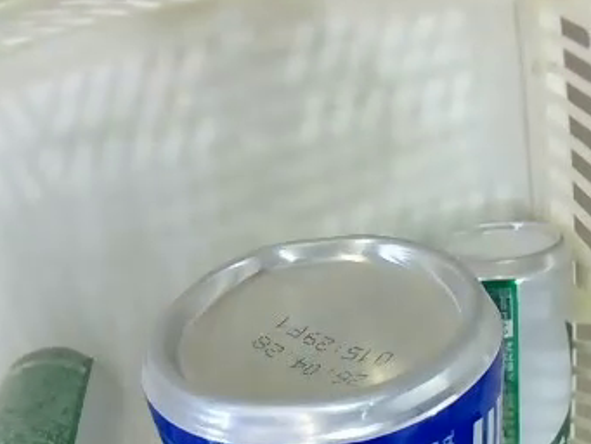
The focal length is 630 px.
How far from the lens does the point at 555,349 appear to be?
8.02 inches

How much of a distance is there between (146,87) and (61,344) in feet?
0.346

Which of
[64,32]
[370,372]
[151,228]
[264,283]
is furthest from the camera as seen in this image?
[151,228]

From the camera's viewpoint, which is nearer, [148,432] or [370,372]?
[370,372]

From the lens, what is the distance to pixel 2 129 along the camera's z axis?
0.217 m

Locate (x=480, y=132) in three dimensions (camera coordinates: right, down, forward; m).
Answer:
(0.071, -0.035, 0.234)

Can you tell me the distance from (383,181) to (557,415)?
10.9 centimetres

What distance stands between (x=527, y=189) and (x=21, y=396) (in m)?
0.205

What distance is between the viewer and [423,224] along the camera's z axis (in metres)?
0.241

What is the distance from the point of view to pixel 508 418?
0.687ft

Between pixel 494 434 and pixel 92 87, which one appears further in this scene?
pixel 92 87

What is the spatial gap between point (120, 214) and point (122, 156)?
2.1cm

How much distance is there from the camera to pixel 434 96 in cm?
22.9

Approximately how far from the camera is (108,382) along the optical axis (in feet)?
0.787

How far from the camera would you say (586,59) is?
0.190 metres

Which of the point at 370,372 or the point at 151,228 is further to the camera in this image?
the point at 151,228

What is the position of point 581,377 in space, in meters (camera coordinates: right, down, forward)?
(0.111, 0.059, 0.222)

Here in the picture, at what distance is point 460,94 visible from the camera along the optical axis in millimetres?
230

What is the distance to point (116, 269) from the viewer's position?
23.3 centimetres

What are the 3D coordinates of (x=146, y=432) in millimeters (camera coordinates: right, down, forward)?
(-64, 87, 249)

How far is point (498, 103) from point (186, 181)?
0.121 metres

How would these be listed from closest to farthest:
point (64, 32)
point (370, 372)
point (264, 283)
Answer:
1. point (370, 372)
2. point (264, 283)
3. point (64, 32)

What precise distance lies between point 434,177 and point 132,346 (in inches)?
5.29
